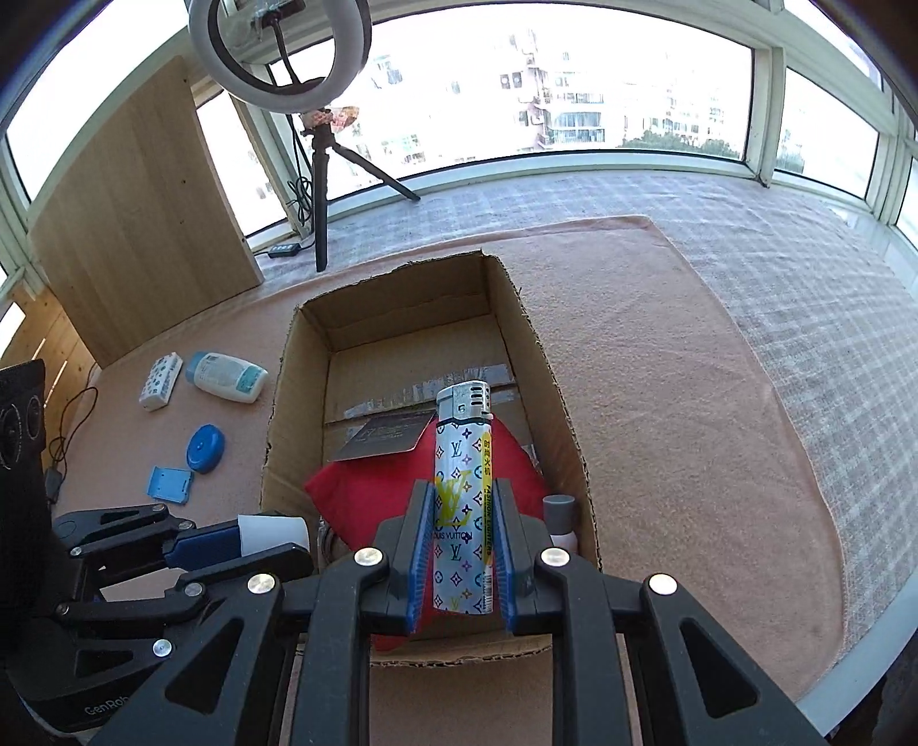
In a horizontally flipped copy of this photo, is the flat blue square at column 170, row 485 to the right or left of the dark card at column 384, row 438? right
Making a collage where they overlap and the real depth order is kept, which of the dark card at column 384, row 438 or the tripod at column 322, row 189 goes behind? the tripod
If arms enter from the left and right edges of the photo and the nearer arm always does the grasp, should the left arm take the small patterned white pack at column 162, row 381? yes
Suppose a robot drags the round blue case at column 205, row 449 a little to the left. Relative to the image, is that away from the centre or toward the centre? away from the centre
